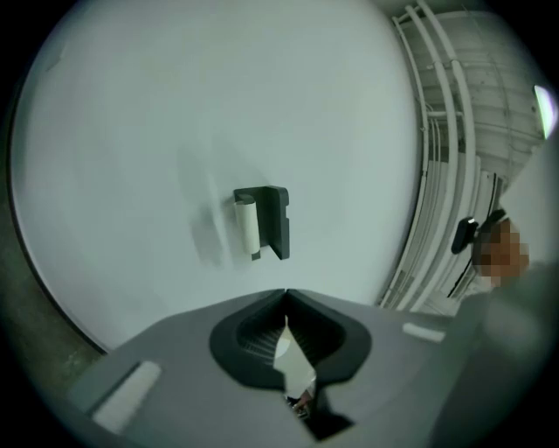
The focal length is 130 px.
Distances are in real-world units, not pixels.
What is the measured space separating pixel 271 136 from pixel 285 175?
9.5 cm

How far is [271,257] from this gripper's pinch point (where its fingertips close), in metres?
0.253

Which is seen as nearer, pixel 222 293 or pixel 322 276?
pixel 222 293

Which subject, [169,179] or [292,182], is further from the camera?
[292,182]

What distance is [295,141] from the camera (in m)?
0.288

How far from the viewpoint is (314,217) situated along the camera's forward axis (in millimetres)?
367

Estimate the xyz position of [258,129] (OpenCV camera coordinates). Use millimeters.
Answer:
(-49, -207, 254)

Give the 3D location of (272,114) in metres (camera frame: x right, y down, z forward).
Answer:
(-0.017, -0.251, 0.251)

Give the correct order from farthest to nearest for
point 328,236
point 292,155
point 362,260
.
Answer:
point 362,260, point 328,236, point 292,155

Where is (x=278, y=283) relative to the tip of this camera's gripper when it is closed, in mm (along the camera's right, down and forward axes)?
(-15, 133, 281)

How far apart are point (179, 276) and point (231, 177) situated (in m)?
0.287

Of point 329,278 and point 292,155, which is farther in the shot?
point 329,278

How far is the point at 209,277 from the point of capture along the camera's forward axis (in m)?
0.311

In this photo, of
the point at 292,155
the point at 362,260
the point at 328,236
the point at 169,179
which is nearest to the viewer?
the point at 169,179

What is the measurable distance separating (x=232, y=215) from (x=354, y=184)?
0.377 metres

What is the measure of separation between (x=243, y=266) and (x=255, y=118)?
14.26 inches

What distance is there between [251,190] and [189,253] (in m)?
0.215

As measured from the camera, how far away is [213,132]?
0.226 meters

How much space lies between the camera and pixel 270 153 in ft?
0.915

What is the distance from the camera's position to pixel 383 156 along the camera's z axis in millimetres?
417

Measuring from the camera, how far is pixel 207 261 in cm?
30.0

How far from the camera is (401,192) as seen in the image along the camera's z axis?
22.12 inches

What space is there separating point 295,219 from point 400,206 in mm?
692

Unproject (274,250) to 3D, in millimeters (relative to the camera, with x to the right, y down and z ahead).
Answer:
(-14, 66, 314)

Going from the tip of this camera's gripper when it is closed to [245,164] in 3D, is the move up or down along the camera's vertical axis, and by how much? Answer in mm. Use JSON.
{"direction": "up", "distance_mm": 184}

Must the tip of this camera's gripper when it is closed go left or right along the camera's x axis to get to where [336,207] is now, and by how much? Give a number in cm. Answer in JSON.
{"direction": "right", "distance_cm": 16.5}

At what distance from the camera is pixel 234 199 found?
0.932ft
